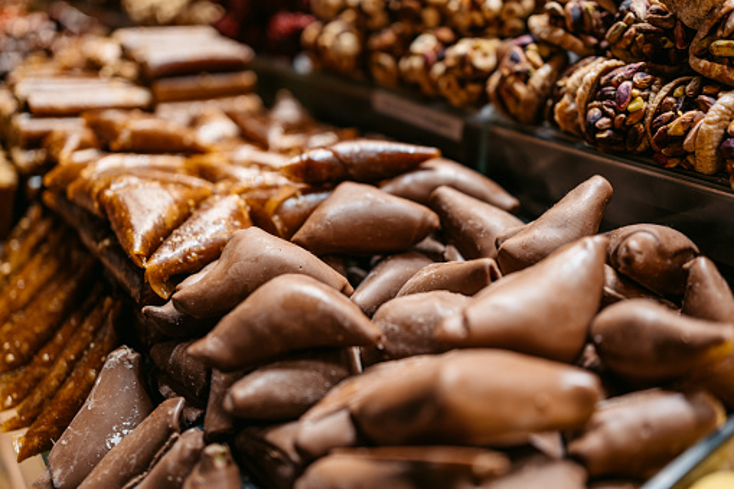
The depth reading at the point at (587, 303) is 29.3 centimetres.
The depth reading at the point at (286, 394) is 30.3 centimetres.
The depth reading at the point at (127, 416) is 36.3 centimetres.
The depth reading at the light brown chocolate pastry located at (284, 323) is 30.8 centimetres.
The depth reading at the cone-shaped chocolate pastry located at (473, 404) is 25.0 centimetres.
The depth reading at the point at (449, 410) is 25.0 centimetres.
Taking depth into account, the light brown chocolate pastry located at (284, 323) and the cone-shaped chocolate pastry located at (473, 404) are 8.9 centimetres apart.
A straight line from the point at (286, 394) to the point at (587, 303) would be 11.7 centimetres long.
